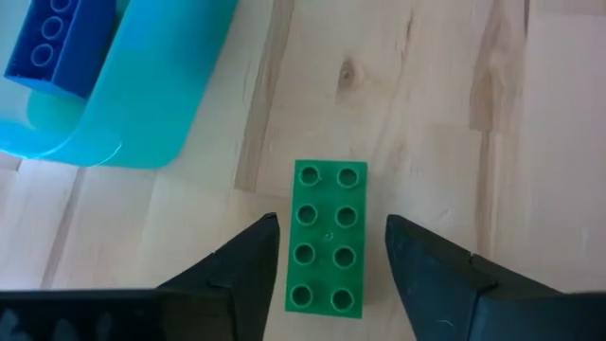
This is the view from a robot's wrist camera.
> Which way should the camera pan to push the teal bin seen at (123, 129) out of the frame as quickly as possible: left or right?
Right
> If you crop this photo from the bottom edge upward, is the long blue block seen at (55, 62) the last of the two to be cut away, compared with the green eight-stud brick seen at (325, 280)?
Yes
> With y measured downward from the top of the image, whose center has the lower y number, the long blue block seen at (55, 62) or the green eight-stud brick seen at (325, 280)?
The long blue block
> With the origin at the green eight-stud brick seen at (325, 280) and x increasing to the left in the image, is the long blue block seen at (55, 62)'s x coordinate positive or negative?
Positive
